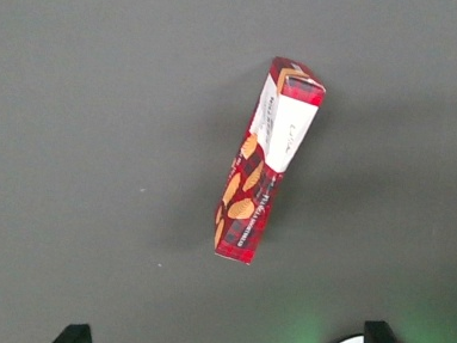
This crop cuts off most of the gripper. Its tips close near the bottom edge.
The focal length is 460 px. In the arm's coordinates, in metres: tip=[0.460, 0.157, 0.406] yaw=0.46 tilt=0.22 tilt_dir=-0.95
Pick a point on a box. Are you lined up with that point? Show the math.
Box: pixel (291, 99)
Spot straight below the gripper: (232, 93)
Gap right in the picture: about 0.058 m
Gap up in the picture: about 0.014 m
Picture right, in the arm's axes = (cos(yaw), sin(yaw)) = (cos(0.46), sin(0.46)) = (0.896, 0.444)
Picture up, in the arm's axes = (-sin(yaw), cos(yaw)) = (-0.444, 0.896)
Move = gap right * picture right + gap up * picture up = 0.058 * (0.896, 0.444) + 0.014 * (-0.444, 0.896) = (0.046, 0.038) m
Target = tip + move = (0.460, 0.157) + (0.046, 0.038) = (0.506, 0.195) m
Distance to move = sqrt(0.046^2 + 0.038^2) = 0.060 m
Lined up (within 0.02 m)? 0.060 >= 0.02, so no
